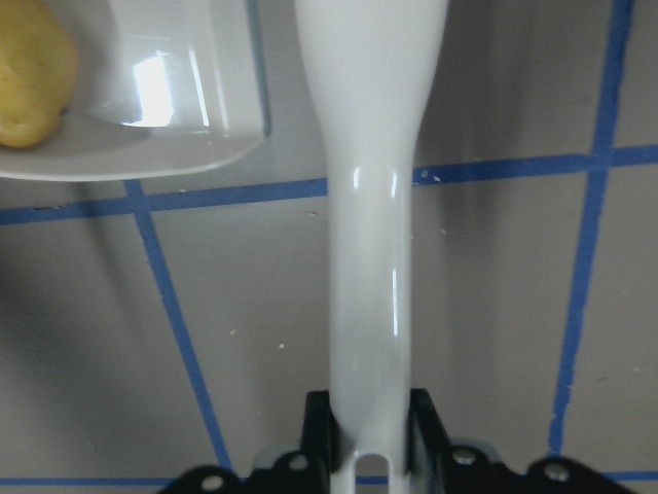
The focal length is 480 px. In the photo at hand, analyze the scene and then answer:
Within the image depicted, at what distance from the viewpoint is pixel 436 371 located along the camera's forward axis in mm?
303

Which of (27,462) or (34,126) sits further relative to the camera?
(27,462)

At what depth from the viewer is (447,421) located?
32.3 cm

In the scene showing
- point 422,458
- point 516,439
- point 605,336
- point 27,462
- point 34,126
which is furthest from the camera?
point 27,462

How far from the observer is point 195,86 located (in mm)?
227

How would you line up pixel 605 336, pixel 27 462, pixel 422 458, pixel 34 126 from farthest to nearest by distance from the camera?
1. pixel 27 462
2. pixel 605 336
3. pixel 34 126
4. pixel 422 458

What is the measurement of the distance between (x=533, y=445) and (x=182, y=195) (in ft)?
0.929

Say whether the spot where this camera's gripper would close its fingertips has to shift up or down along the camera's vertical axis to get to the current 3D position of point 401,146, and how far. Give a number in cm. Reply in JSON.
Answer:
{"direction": "up", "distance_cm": 8.5}

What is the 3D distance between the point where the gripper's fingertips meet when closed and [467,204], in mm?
132

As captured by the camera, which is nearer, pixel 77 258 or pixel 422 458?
pixel 422 458

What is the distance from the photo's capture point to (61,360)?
1.069ft

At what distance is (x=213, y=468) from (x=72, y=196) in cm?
21.0

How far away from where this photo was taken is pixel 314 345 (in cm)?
30.1

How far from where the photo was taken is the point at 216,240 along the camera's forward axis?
0.270 meters

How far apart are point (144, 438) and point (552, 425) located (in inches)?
11.49

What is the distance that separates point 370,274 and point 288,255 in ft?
0.467

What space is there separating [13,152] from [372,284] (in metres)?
0.175

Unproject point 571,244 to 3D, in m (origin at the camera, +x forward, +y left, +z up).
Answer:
(0.253, -0.128, 0.002)

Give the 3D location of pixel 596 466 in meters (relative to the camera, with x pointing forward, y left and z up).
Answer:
(0.333, -0.187, -0.153)

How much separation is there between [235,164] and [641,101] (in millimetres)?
194

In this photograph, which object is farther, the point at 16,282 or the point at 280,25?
the point at 16,282

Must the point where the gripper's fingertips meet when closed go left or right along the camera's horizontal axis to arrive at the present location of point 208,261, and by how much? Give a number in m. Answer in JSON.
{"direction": "left", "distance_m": 0.083}

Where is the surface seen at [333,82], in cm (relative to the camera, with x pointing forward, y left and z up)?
(12.3, -0.1, 4.3)

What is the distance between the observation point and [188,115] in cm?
23.4

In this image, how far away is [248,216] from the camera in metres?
0.261

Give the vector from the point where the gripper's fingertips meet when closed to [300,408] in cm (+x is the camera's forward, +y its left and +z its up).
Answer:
(16.8, 3.3, -5.2)

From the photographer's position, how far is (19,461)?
38.7 cm
